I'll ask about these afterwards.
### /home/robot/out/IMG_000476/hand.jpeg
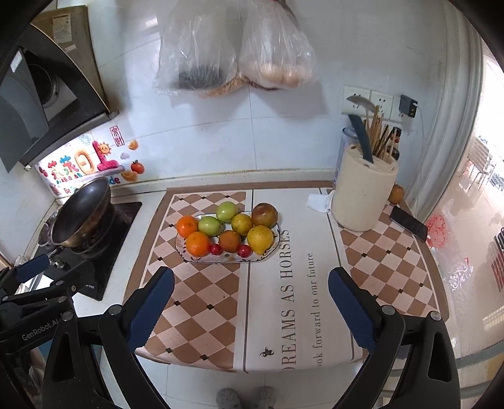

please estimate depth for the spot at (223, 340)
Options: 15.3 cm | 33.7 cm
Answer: 33.7 cm
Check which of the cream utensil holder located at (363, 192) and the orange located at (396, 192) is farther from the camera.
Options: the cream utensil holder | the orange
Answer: the orange
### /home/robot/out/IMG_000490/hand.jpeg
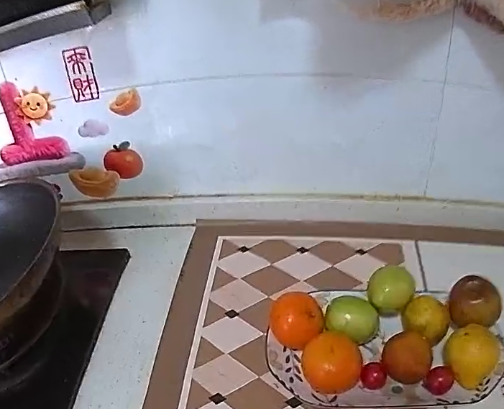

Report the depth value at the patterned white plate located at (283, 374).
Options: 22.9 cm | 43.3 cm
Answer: 43.3 cm
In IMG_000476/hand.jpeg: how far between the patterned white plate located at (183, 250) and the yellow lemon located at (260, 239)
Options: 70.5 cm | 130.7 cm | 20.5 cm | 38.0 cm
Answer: 20.5 cm
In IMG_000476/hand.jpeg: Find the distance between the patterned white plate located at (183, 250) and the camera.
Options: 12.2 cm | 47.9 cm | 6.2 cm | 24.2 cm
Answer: 47.9 cm
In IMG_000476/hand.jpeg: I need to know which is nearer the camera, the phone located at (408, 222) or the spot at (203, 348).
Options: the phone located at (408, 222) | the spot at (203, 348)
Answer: the spot at (203, 348)
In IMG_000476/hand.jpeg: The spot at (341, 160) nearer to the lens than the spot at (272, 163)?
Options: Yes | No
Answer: Yes
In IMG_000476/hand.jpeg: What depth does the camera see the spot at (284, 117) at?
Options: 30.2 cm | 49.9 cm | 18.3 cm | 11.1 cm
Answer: 49.9 cm
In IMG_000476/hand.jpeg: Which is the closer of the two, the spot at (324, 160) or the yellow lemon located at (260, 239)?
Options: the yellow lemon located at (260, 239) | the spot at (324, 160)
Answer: the yellow lemon located at (260, 239)
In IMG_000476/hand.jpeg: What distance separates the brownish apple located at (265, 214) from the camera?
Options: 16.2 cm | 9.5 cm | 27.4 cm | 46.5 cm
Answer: 46.5 cm
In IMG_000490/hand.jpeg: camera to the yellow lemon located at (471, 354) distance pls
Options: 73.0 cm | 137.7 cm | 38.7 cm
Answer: 38.7 cm
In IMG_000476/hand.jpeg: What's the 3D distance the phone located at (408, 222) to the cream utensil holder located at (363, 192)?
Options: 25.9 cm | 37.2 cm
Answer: 25.9 cm
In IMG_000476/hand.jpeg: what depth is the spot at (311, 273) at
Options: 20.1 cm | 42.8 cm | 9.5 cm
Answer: 42.8 cm
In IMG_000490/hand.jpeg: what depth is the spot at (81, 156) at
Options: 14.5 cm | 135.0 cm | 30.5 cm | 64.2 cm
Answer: 64.2 cm
